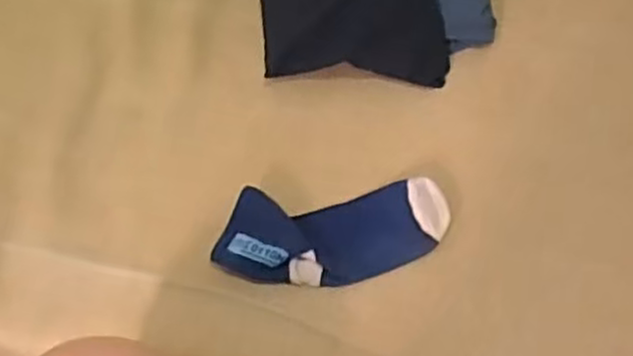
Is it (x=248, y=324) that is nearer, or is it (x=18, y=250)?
(x=248, y=324)

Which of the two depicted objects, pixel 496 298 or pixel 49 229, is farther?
pixel 49 229

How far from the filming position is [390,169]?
0.724m

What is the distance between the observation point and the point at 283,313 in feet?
2.161

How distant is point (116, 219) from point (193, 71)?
0.183 meters

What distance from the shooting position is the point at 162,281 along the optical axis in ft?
2.323

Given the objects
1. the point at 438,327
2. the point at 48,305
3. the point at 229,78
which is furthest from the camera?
the point at 229,78

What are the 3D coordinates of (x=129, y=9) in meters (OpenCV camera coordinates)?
(-0.200, -0.185, 0.881)

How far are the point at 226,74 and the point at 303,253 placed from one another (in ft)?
0.793

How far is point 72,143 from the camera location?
808 millimetres

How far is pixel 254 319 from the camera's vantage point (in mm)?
662

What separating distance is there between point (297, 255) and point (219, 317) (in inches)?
3.36

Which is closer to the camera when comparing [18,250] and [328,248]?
[328,248]

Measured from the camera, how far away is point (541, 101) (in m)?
0.731

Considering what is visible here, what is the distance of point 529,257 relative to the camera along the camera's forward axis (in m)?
0.644

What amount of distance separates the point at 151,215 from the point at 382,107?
0.247 metres

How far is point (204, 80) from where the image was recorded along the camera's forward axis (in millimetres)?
822

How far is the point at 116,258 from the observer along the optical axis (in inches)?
28.60

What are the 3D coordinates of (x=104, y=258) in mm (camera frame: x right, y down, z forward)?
(-190, 75, 730)

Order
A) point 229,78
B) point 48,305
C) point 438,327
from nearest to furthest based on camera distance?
point 438,327 → point 48,305 → point 229,78

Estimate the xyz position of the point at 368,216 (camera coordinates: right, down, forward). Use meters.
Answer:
(0.049, 0.036, 0.681)

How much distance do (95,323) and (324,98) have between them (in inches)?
11.96

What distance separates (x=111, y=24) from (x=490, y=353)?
1.807 ft
